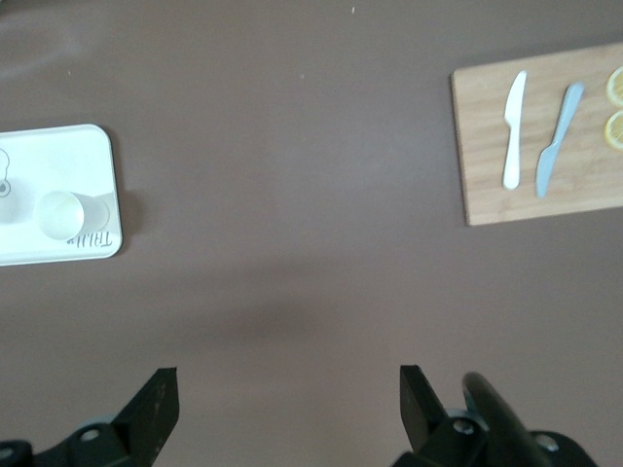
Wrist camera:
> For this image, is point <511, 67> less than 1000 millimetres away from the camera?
Yes
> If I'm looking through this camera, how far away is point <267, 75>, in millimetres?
595 millimetres
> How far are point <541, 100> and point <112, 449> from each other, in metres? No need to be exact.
0.67 metres
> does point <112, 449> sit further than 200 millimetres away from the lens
No
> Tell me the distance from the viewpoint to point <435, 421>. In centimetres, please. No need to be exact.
11 centimetres
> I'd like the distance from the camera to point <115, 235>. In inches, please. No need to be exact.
25 inches
